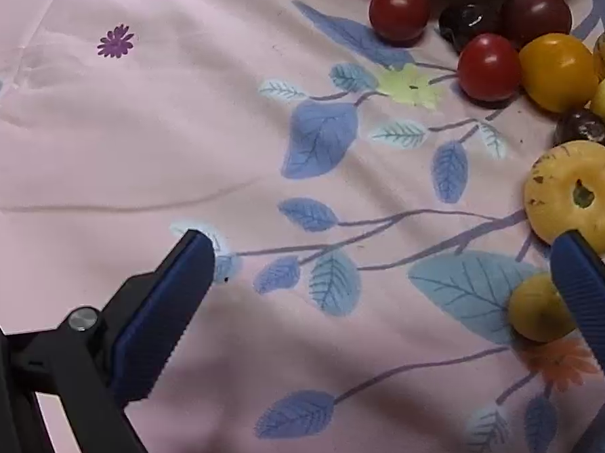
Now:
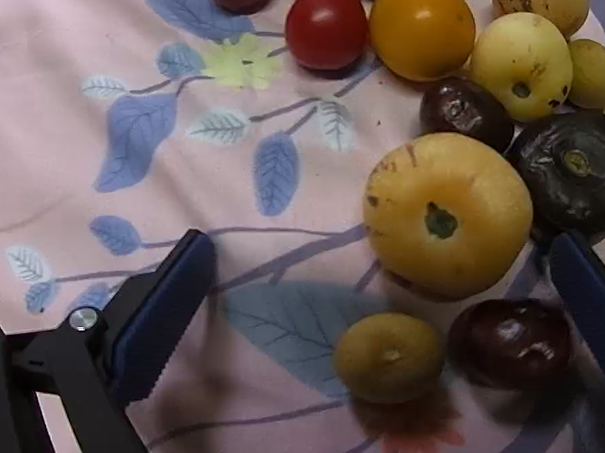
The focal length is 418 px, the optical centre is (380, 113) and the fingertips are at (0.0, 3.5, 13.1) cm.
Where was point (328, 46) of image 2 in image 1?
[494, 82]
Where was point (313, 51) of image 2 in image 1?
[483, 85]
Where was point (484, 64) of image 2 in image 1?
[601, 103]
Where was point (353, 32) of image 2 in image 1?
[512, 73]
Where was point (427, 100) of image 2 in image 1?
[562, 124]
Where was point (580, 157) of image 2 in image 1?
out of view
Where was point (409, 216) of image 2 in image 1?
[563, 190]
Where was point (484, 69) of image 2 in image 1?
[600, 110]
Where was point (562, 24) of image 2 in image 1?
out of view
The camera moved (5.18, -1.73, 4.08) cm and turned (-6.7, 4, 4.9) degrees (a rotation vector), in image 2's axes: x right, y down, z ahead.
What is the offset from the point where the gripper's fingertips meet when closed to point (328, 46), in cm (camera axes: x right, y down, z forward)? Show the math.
Match in image 1: (494, 82)
Lens distortion: small
Without the rotation = (494, 82) rotated by (6.7, -4, -4.9) degrees = (460, 25)
Disparity in x = 460 − 328 = 132 px
Pixels from centre = 460 − 380 = 80 px
Depth = (focal length × move right − pixels from centre × move ahead) / disparity = (418 × 5.18 − 80 × 4.08) / 132 = (2165.24 − 326.4) / 132 = 1838.84 / 132 = 13.9 cm
Right of the camera = (x − centre x) × depth / focal length = (328 − 380) × 13.9 / 418 = -1.7 cm
Down from the camera = (y − centre y) × depth / focal length = (46 − 113) × 13.9 / 418 = -2.2 cm
From the fingertips = (right, down, depth) − fingertips = (-1.7, -2.2, 13.9) − (0.0, 3.5, 13.1) = (-1.7, -5.7, 0.8) cm
Between the fingers? no
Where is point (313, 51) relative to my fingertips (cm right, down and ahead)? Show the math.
Match in image 1: (483, 85)
Lens distortion: small
Without the rotation = (483, 85) rotated by (6.7, -4, -4.9) degrees = (449, 29)
Disparity in x = 449 − 313 = 136 px
Pixels from centre = 449 − 380 = 69 px
Depth = (focal length × move right − pixels from centre × move ahead) / disparity = (418 × 5.18 − 69 × 4.08) / 136 = (2165.24 − 281.52) / 136 = 1883.72 / 136 = 13.9 cm
Right of the camera = (x − centre x) × depth / focal length = (313 − 380) × 13.9 / 418 = -2.2 cm
Down from the camera = (y − centre y) × depth / focal length = (51 − 113) × 13.9 / 418 = -2.1 cm
From the fingertips = (right, down, depth) − fingertips = (-2.2, -2.1, 13.9) − (0.0, 3.5, 13.1) = (-2.2, -5.6, 0.8) cm
Between the fingers? no
